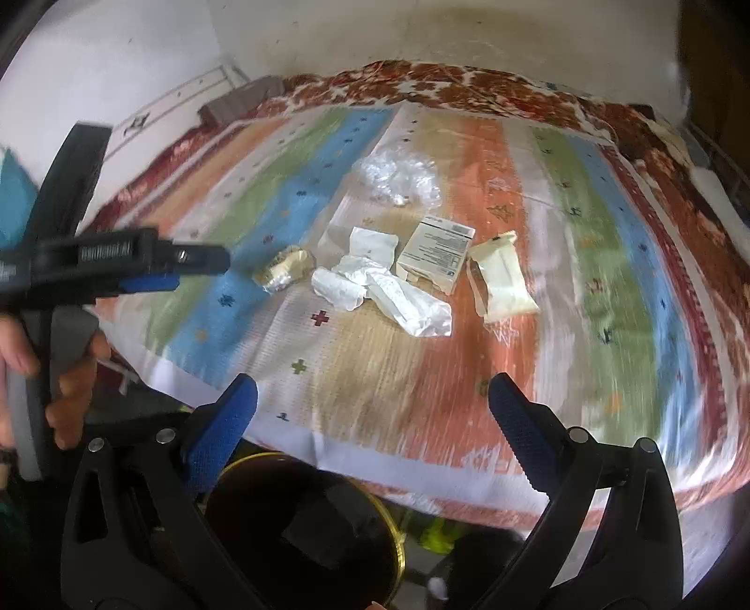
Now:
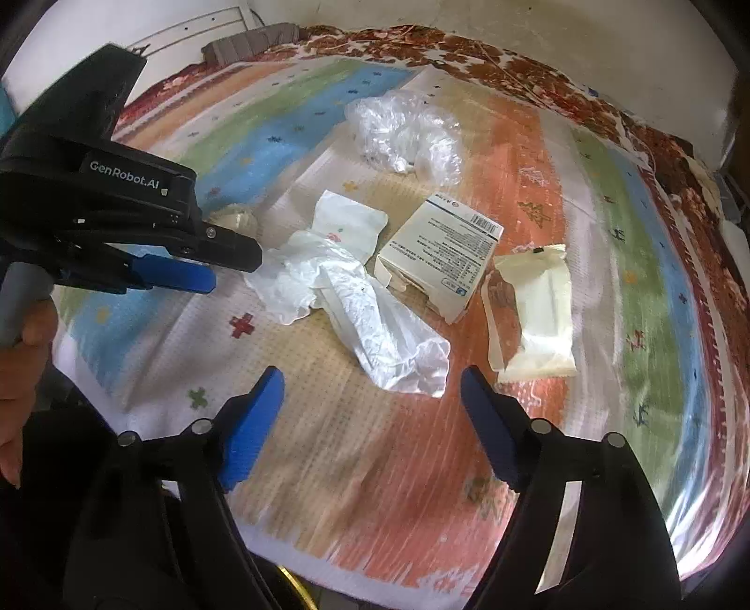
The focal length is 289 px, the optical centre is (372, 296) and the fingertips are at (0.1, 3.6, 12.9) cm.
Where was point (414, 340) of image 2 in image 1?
[427, 307]
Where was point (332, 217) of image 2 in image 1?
[362, 244]
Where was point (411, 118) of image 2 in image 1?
[400, 165]
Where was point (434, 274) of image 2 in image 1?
[433, 266]
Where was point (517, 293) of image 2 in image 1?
[480, 266]
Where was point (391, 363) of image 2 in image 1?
[417, 321]
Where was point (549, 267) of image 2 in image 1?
[499, 246]
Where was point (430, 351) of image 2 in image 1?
[438, 311]
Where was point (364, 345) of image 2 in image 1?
[401, 311]
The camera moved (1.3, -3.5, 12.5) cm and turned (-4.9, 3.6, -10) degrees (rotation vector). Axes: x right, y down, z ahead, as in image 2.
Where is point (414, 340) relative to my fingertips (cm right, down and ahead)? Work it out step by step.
Same point in image 1: (427, 307)
Lens distortion: small
Without the rotation = (427, 307) rotated by (4.9, -3.6, 10) degrees = (408, 290)
Shift in y = 290 - 340 = -50 px
Pixels from centre = 290 - 296 = -6 px
Depth = (focal length * move down - pixels from centre * move ahead) / shift = (289 * (-3.5) - (-6) * 12.5) / (-50) = (-1011.5 - (-75)) / (-50) = -936.5 / (-50) = 18.7 cm
Right of the camera = (x - centre x) * depth / focal length = (414 - 372) * 18.7 / 289 = 2.7 cm
Down from the camera = (y - centre y) * depth / focal length = (340 - 296) * 18.7 / 289 = 2.8 cm
From the fingertips = (right, down, depth) - fingertips = (2.7, 2.8, 18.7) - (0.1, 3.6, 12.9) = (2.6, -0.8, 5.8) cm
Would the fingertips close on that exact spot? no
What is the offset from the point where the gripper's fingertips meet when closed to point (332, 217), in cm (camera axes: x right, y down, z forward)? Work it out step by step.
Same point in image 1: (362, 244)
Lens distortion: too large to triangulate
Depth ≈ 23.4 cm
Right of the camera ≈ -3.3 cm
Down from the camera ≈ -6.6 cm
From the fingertips = (right, down, depth) - fingertips = (-3.3, -6.6, 23.4) - (0.1, 3.6, 12.9) = (-3.4, -10.2, 10.5) cm
Would the fingertips close on that exact spot? no
